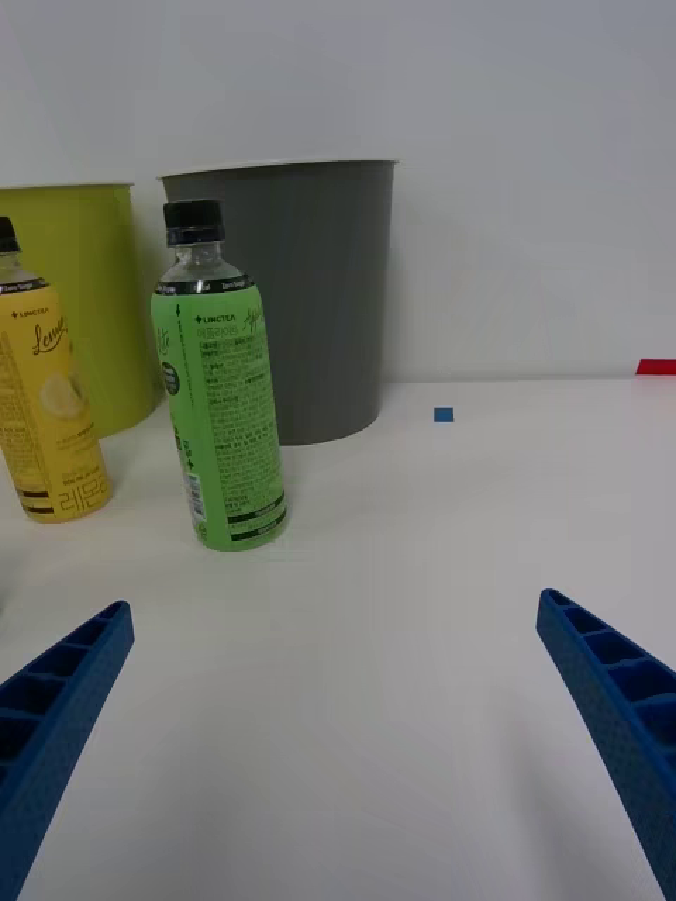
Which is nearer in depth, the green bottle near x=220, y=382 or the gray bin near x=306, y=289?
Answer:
That would be the green bottle.
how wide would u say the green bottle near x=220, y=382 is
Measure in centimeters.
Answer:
6.2 cm, roughly.
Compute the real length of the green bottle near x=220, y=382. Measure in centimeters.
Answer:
Maybe 20.6 cm.
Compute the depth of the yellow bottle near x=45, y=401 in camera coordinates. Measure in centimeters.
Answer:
Looks like 36.7 cm.
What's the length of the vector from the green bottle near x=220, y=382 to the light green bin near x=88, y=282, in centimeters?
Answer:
26.1 cm
